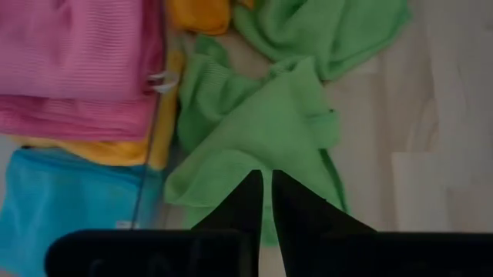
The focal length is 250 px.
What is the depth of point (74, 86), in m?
0.142
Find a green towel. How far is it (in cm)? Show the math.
Position in the image: (337, 31)
Endpoints: (247, 40), (393, 40)
Size in the image = 393 − 247 = 146 px
True size ≈ 13.8 cm
Depth = focal length × true size / size in the image = 250 × 13.8 / 146 = 23.6 cm
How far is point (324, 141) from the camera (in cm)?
21.8
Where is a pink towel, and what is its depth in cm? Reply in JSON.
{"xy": [81, 45], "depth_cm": 13.9}
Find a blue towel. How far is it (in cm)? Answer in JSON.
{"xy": [71, 195], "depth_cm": 19.6}
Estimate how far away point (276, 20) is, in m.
0.225
